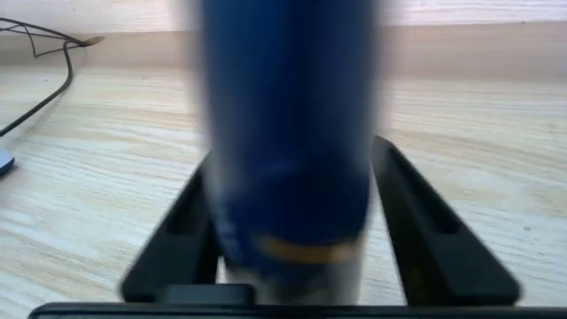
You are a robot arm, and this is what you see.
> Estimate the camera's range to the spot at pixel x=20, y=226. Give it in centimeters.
~22.6 cm
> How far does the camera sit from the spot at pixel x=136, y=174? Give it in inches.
~9.7 in
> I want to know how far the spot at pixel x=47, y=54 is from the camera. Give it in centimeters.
~50.5 cm
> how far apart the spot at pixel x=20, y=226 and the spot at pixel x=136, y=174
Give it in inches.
~3.6 in
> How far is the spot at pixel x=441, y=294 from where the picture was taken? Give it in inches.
~2.7 in
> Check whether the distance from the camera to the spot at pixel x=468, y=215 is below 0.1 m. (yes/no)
No
